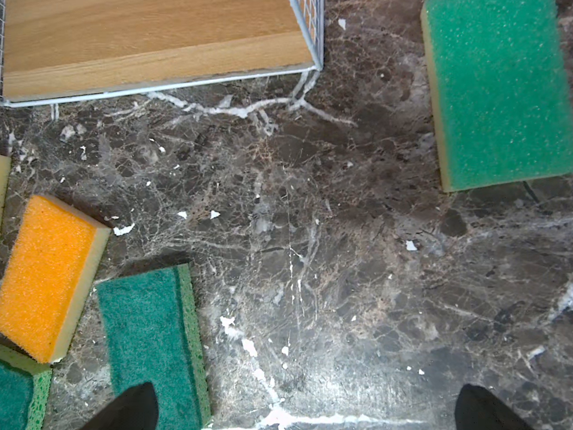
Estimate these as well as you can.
the yellow sponge at (61, 239) - width = 74 mm
length (the yellow sponge at (61, 239)) = 120 mm
